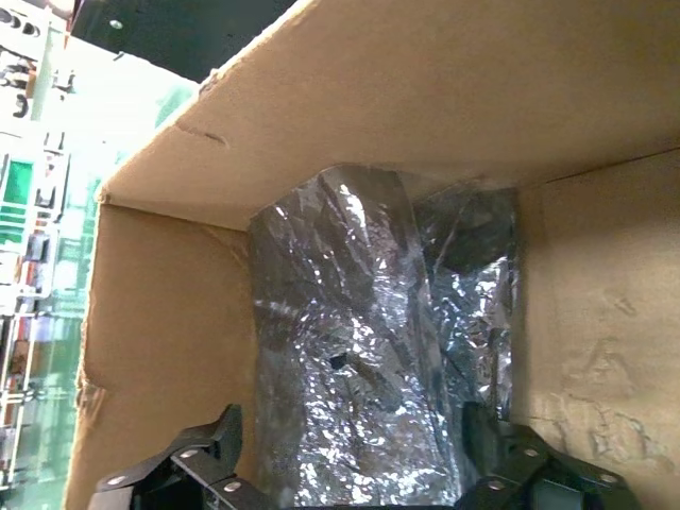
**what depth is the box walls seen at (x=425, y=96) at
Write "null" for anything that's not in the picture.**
About 13.6 cm.

